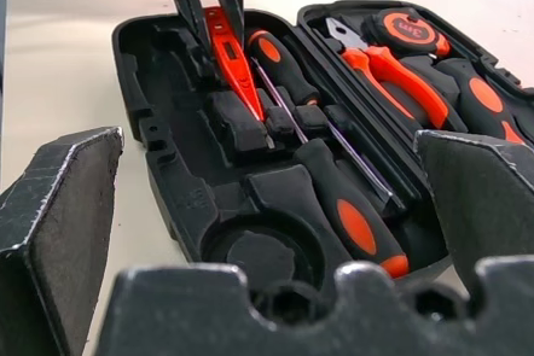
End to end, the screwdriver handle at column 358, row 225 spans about 3 in.
